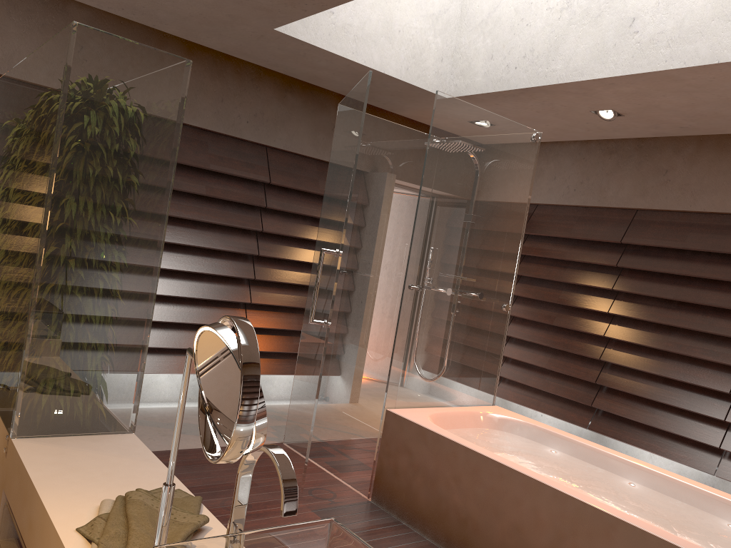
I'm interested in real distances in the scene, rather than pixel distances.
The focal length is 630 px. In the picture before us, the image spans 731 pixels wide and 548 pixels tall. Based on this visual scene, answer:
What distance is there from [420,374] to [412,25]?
2.39 metres

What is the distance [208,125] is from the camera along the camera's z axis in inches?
182

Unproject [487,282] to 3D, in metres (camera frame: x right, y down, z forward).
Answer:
(0.72, 0.05, 3.74)

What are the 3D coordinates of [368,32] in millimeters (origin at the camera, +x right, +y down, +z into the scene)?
(21, -1566, 4102)

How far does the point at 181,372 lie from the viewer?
4.66 m

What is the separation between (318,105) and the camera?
5.17 meters

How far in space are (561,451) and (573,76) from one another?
7.08ft

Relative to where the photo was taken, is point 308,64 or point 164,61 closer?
point 164,61

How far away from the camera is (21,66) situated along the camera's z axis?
2402 mm

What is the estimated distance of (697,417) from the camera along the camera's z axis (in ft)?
14.8

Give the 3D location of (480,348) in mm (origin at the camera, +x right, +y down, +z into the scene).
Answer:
(683, 445, 3774)

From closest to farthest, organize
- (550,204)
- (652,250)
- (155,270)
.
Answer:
(155,270) → (652,250) → (550,204)

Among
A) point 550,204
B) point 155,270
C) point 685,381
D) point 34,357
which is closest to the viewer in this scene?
point 34,357

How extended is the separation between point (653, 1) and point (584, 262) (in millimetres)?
2321

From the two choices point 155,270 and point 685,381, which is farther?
point 685,381

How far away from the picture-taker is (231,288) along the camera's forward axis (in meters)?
4.87

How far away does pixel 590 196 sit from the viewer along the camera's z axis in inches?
211

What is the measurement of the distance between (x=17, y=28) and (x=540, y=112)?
3451 millimetres

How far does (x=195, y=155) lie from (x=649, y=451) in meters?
3.96

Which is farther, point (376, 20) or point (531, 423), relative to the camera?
point (376, 20)

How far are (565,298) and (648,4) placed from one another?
258 cm

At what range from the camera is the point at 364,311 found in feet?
14.2

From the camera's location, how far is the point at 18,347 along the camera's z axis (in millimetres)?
1872
